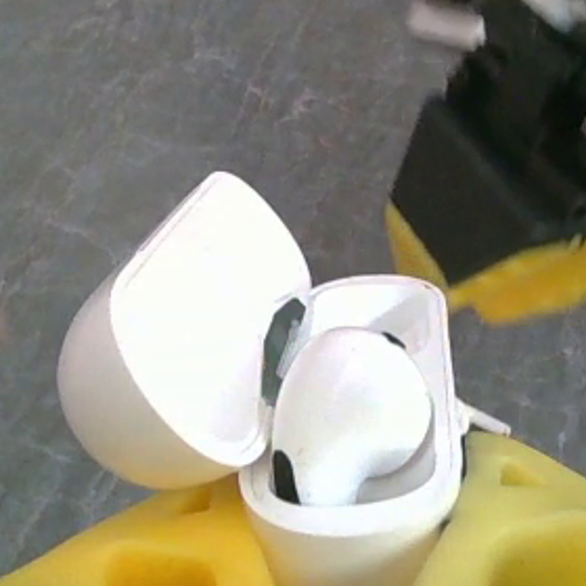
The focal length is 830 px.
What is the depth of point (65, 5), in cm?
52.0
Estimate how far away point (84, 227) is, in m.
0.403
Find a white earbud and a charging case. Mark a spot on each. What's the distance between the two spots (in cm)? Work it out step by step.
White earbud: at (352, 407), depth: about 7.5 cm
Charging case: at (162, 367), depth: about 7.2 cm
Difference in the image plane: about 1.7 cm
Depth difference = 7.5 - 7.2 = 0.3 cm
Distance = sqrt(difference in the image plane^2 + depth difference^2) = sqrt(1.7^2 + 0.3^2) = 1.7 cm
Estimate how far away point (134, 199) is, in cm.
41.8
